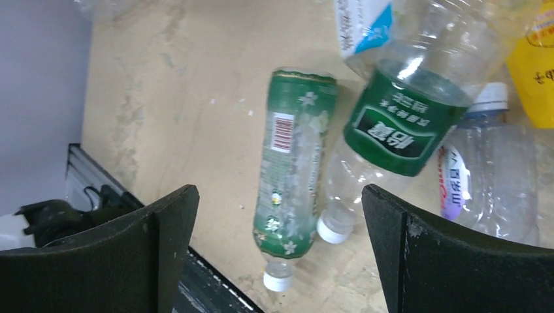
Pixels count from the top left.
If you traced a finger across the picture starting from its left side, would it hit the yellow bottle seen at column 532, row 58 after the white cap seen at column 276, row 283?
Answer: yes
With the origin at the yellow bottle seen at column 532, row 58 and x increasing to the right in the image, is the green floral bottle seen at column 302, row 88's x coordinate positive or negative?
Answer: negative
